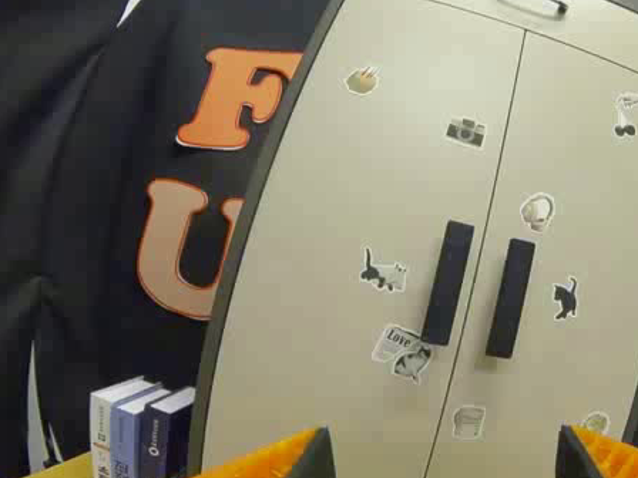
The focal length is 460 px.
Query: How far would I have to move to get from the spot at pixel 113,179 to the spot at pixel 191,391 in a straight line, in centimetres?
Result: around 62.3 cm
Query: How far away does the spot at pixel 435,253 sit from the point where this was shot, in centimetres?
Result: around 49.2 cm
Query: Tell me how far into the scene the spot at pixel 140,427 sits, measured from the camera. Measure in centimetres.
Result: around 50.4 cm
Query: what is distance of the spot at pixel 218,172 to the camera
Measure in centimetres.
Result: around 98.8 cm
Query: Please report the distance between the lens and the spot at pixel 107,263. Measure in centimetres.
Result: around 99.3 cm
